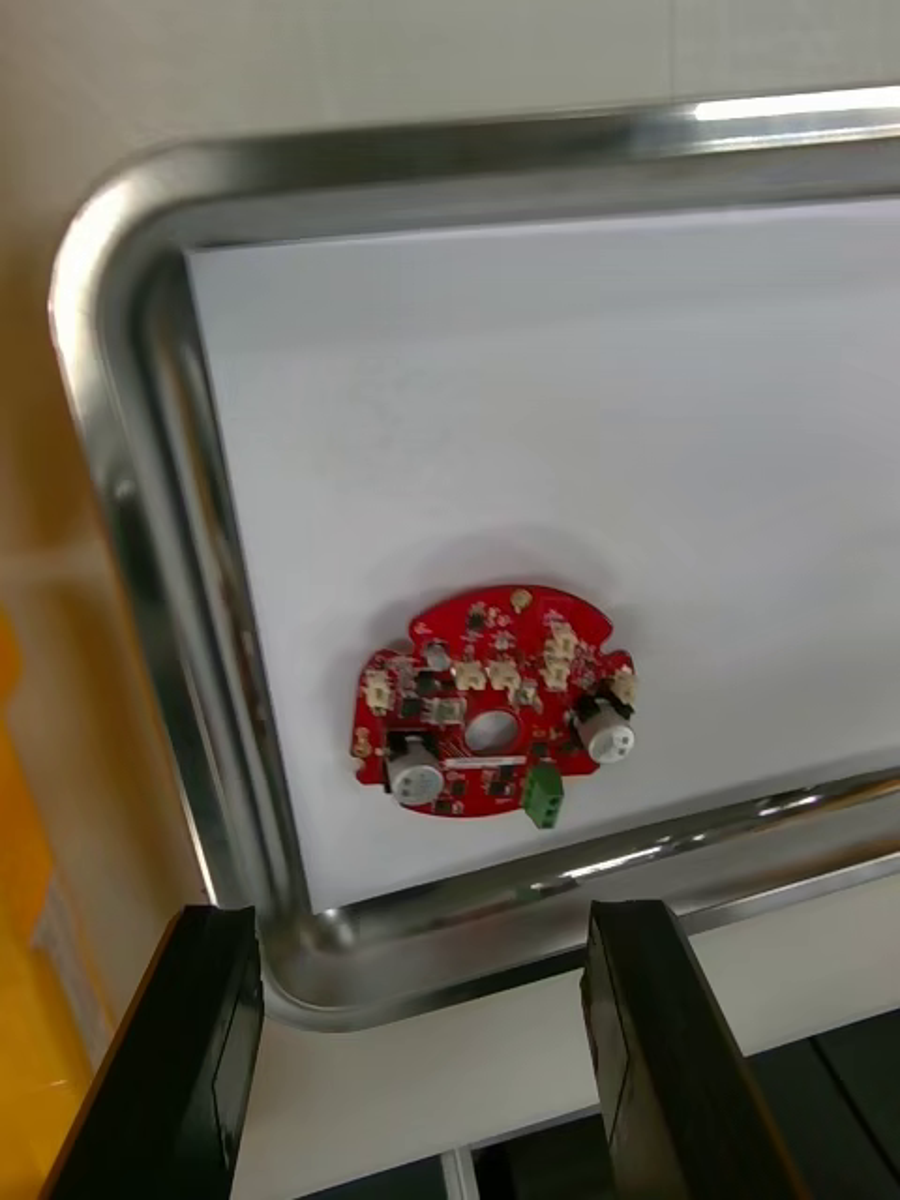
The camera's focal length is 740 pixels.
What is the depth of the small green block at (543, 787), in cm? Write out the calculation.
Physical size ≈ 2.1 cm
Opposite edges: (538, 827), (547, 764)
Apparent size = √((547 - 538)² + (827 - 764)²) = 64 px
Depth = focal length × physical size / apparent size = 740 × 2.1 / 64 = 24.3 cm
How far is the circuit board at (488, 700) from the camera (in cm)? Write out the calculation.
Physical size ≈ 8.8 cm
Opposite edges: (359, 686), (629, 716)
Apparent size = √((629 - 359)² + (716 - 686)²) = 272 px
Depth = focal length × physical size / apparent size = 740 × 8.8 / 272 = 23.9 cm
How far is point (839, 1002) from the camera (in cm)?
34.6
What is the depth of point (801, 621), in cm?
26.3
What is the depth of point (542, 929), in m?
0.256
